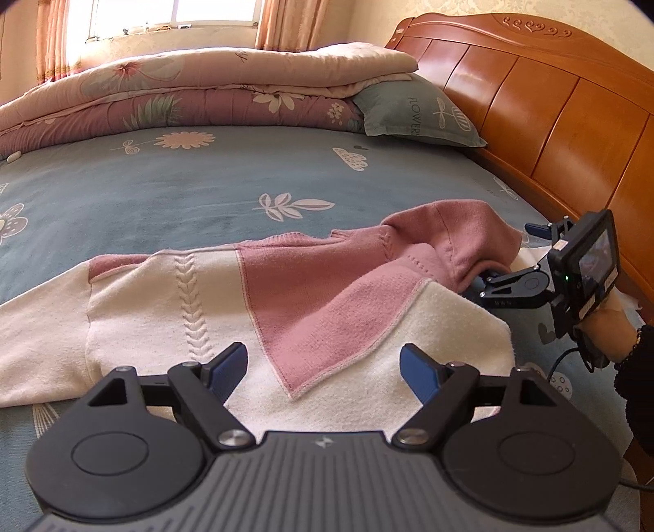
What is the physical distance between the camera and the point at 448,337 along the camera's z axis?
201 mm

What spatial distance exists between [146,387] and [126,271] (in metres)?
0.241

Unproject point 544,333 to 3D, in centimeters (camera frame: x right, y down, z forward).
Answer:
(30.4, 7.8, 33.4)

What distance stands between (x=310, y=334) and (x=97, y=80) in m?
0.892

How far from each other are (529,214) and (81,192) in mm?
997

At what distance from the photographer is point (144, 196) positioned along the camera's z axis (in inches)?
16.23

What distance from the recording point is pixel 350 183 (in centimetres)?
55.1

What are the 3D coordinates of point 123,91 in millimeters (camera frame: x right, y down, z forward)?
(-551, -508, 590)

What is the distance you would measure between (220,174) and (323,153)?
26.5cm

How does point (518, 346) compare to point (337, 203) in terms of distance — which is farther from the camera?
point (337, 203)

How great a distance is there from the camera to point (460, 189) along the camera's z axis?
0.667m

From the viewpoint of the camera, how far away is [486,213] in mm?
356

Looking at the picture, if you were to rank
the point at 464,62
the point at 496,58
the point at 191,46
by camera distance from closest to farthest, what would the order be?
the point at 496,58 < the point at 464,62 < the point at 191,46

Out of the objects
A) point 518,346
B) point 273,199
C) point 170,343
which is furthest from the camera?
point 273,199

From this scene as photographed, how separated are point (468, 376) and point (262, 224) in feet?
1.180

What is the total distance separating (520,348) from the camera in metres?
0.310

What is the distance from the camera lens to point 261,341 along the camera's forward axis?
26.2 centimetres

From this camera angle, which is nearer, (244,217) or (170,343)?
(170,343)

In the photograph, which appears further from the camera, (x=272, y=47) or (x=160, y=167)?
(x=272, y=47)

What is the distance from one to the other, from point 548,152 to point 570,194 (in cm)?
14.3

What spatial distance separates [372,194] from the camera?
0.536 m

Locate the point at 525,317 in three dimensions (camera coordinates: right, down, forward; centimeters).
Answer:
(27.9, 5.7, 35.1)

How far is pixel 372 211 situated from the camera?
483 millimetres
